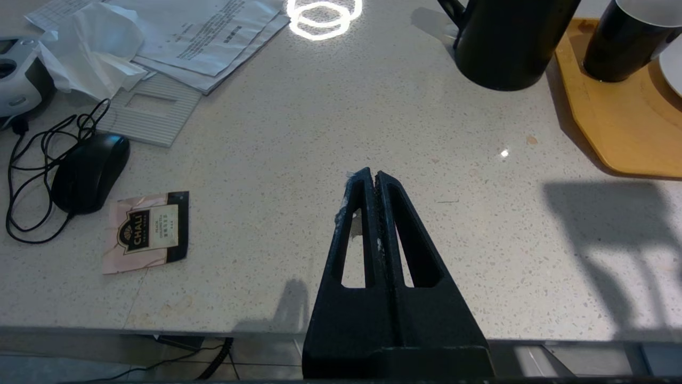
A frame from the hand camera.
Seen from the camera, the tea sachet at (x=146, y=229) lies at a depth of 38.5 cm.
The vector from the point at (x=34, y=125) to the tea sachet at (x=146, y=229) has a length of 26.3 cm.
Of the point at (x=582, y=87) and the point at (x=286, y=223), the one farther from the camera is the point at (x=582, y=87).
